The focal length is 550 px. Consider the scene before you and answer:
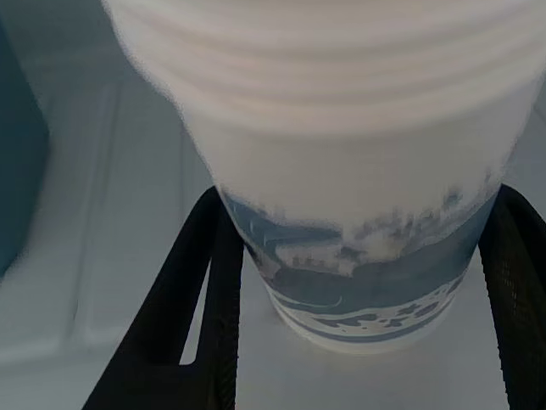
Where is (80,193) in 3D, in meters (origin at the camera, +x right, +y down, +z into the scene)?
(-0.066, -0.004, 0.195)

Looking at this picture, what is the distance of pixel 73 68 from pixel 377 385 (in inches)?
7.76

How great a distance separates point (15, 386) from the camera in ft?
0.489

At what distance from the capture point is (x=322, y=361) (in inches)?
5.45

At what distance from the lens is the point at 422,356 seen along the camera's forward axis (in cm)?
13.5

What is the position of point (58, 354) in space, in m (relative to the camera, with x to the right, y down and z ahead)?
(-0.058, 0.041, 0.153)

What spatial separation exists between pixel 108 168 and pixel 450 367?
5.31 inches

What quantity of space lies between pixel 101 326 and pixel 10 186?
0.181 ft

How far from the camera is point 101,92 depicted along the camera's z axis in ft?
0.775

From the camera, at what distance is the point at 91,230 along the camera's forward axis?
18.2 cm

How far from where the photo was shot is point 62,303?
6.48 inches

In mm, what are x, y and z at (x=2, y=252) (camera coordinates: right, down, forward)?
(-79, 14, 168)

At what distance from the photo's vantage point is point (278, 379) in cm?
13.7

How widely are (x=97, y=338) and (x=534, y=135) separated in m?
0.151

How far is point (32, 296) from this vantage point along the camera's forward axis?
0.552ft

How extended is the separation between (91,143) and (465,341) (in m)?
0.151

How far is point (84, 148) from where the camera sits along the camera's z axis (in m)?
0.211
